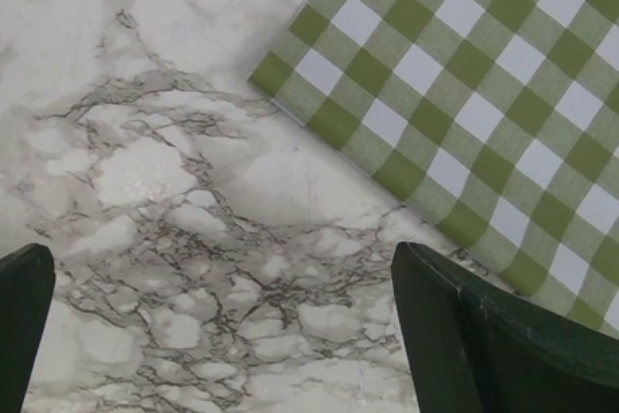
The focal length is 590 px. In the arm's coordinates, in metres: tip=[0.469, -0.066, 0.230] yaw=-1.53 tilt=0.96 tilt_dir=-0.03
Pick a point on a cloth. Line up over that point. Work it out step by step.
Cloth: pixel (544, 53)
Where the gripper would land: (205, 241)
Offset right in the image ≈ 0.218 m
Offset up in the image ≈ 0.121 m
Image right, in the arm's axes = (cos(yaw), sin(yaw)) = (cos(-1.53), sin(-1.53)) = (0.041, -0.999)
Image up, in the arm's axes = (-sin(yaw), cos(yaw)) = (0.999, 0.041)
Move = offset right × image right + offset up × image up = 0.218 × (0.041, -0.999) + 0.121 × (0.999, 0.041) = (0.130, -0.213) m
New position = tip + move = (0.469, -0.066) + (0.130, -0.213) = (0.599, -0.279) m
Distance to move = √(0.130² + (-0.213)²) = 0.250 m
Lined up to begin with (within 0.02 m)? 0.250 ≥ 0.02, so no
